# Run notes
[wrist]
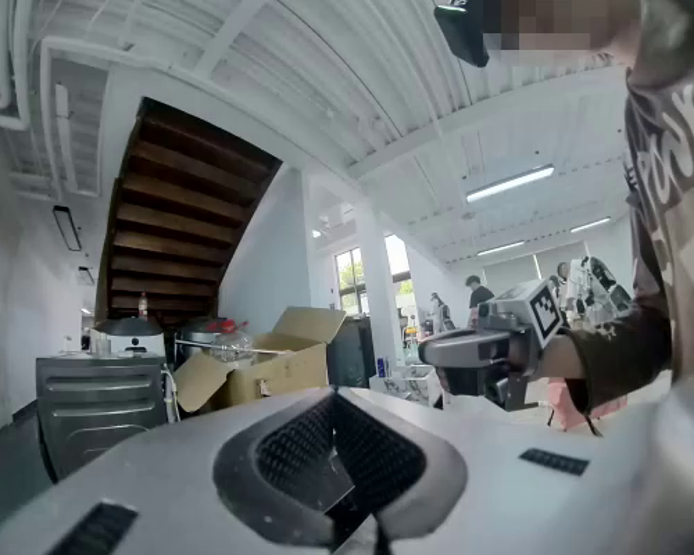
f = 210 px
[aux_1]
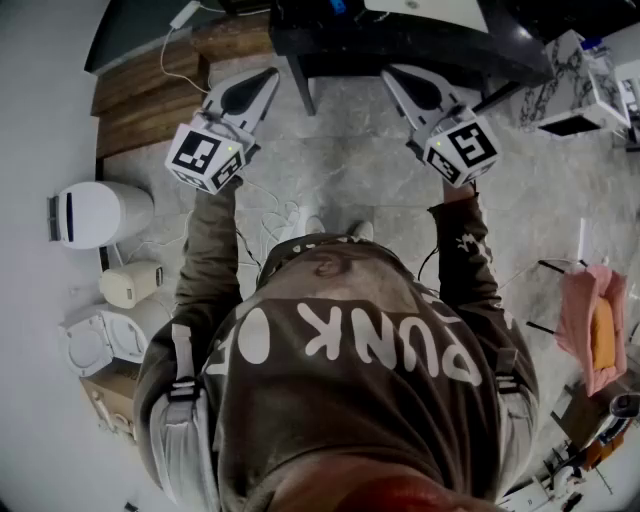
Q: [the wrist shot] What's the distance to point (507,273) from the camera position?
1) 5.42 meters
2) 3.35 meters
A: 1) 5.42 meters
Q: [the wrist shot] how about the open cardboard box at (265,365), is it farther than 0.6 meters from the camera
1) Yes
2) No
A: 1) Yes
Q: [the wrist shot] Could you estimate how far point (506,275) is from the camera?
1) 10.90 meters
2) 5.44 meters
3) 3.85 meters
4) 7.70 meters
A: 2) 5.44 meters
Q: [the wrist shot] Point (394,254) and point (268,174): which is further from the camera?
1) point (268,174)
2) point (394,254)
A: 2) point (394,254)
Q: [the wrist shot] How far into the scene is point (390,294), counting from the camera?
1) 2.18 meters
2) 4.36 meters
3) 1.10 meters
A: 1) 2.18 meters
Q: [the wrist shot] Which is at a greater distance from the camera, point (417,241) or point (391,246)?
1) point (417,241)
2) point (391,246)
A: 2) point (391,246)
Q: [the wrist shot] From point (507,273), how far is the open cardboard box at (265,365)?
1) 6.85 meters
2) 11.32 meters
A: 1) 6.85 meters
